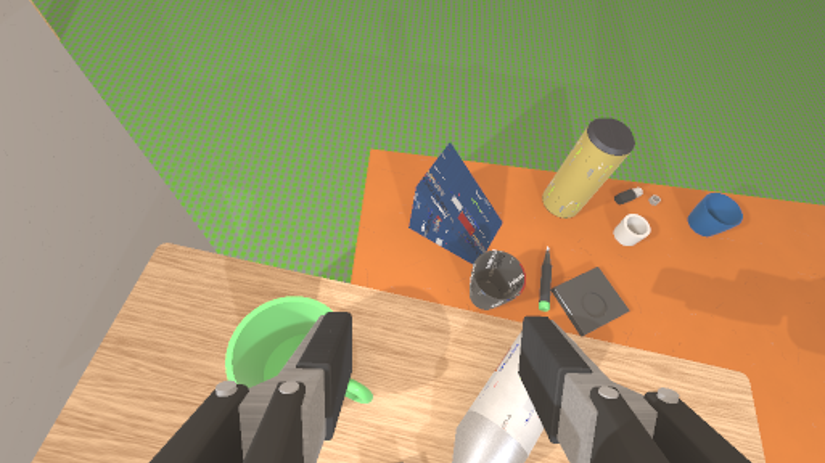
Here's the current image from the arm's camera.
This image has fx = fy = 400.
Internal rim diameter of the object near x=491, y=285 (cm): 5.4
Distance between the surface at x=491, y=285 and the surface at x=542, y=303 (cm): 6.2
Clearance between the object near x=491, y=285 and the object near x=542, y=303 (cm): 4.3
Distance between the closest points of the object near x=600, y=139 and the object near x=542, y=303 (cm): 5.1
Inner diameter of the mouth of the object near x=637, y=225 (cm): 2.7
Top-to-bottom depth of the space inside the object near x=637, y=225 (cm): 2.2
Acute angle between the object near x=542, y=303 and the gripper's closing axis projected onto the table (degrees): 79
